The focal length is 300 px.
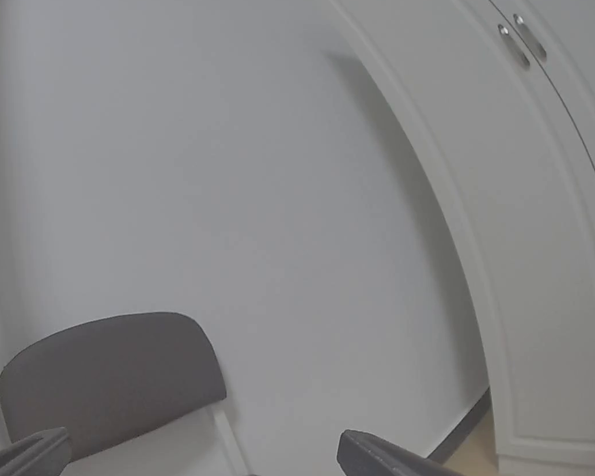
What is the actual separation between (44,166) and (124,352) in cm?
45.8

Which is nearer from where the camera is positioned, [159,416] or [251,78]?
[159,416]

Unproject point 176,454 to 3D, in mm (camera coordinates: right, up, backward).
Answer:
(-211, -419, -447)

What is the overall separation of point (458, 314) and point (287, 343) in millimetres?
789

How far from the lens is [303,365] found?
680mm

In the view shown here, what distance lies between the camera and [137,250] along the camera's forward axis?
55.2 centimetres

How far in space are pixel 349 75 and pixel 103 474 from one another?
1.531 m

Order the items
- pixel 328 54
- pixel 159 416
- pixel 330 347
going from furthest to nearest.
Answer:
pixel 328 54 → pixel 330 347 → pixel 159 416

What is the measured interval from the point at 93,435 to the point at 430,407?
3.267 feet

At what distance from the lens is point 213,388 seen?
19.02 inches

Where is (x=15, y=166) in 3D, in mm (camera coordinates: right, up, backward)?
(-586, 188, -455)

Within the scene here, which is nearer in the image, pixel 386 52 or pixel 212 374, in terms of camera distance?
pixel 212 374

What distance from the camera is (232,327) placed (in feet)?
2.014

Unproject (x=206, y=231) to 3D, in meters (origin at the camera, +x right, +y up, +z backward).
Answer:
(-0.202, 0.018, -0.652)

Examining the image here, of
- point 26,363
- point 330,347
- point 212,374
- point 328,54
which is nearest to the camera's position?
point 26,363

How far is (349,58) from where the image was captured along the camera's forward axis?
130.2 cm

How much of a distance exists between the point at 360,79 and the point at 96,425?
147.2cm

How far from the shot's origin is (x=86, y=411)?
0.305 meters

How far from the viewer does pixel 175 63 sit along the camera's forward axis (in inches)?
30.77

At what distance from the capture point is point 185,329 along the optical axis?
1.653 ft

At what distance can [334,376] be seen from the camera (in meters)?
0.721

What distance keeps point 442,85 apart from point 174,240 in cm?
76.5

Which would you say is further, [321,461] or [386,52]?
[386,52]
